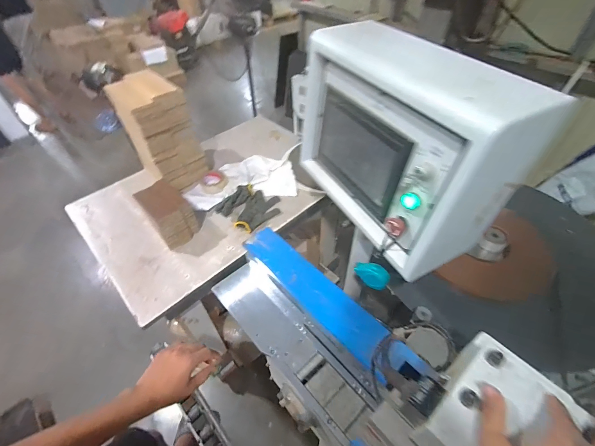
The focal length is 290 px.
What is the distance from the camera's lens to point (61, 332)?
184.6 cm

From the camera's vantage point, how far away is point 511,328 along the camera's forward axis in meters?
0.816

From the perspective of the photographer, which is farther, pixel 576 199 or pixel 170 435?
pixel 576 199

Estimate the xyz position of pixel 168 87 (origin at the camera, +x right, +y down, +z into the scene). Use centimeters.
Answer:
(-42.9, -45.0, 97.6)

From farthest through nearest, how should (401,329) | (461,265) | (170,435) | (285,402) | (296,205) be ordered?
(170,435) → (296,205) → (461,265) → (285,402) → (401,329)

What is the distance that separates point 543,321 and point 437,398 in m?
0.602

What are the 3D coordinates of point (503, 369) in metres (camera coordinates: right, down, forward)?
(0.268, 0.190, 0.381)

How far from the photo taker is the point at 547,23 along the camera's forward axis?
1.582m

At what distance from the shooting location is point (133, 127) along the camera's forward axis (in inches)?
39.68

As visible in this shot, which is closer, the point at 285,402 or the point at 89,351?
the point at 285,402

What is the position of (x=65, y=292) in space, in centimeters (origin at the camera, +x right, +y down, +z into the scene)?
(-154.3, 46.1, 195.3)

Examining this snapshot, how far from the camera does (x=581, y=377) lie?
1.086 meters

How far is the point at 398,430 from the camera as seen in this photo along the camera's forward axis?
0.433m

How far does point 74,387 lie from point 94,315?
39.9cm

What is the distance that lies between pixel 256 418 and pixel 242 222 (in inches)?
40.55

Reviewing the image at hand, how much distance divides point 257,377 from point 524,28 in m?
2.406

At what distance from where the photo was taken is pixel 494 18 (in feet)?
5.569

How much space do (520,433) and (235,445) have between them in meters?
1.421

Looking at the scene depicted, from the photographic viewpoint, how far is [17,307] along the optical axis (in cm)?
197.4

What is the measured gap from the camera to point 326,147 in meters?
0.743

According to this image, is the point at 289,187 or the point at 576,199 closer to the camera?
the point at 289,187

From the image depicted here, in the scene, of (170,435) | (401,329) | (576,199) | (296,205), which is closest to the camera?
(401,329)

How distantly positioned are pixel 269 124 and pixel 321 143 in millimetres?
852
